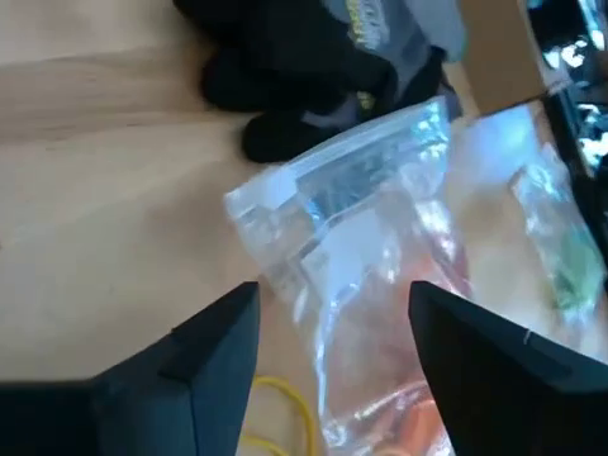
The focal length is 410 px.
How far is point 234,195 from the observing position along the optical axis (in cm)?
11.4

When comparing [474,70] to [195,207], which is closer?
[195,207]

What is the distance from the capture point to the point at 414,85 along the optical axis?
9.49 inches

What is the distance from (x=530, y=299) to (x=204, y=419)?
351mm

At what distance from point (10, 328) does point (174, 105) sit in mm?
83

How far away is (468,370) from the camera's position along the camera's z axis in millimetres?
77

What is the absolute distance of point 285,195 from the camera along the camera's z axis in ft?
0.41

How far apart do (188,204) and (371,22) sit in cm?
15.0

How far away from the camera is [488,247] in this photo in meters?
0.30

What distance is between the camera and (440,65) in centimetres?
25.9

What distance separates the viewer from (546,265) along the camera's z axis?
39.1 cm

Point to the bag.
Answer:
(400, 215)

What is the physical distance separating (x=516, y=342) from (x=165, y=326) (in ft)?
0.31

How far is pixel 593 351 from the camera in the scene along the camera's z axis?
1.487ft

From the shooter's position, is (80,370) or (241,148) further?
(241,148)

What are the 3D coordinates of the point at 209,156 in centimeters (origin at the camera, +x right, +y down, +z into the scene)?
(-3.4, -2.5, 14.6)

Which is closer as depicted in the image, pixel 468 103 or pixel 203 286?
pixel 203 286

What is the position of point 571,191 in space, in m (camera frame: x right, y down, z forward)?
(0.328, -0.044, 0.502)
